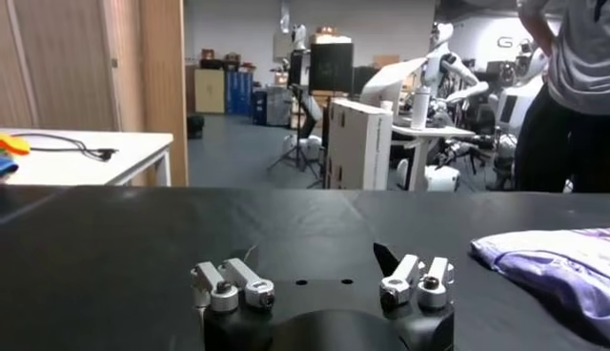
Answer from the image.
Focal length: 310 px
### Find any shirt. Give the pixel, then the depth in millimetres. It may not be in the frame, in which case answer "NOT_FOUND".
(562,261), 348 mm

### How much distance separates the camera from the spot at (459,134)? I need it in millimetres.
1449 mm

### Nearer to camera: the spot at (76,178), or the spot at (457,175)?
the spot at (76,178)

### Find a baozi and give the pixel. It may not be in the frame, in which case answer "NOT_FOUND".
NOT_FOUND

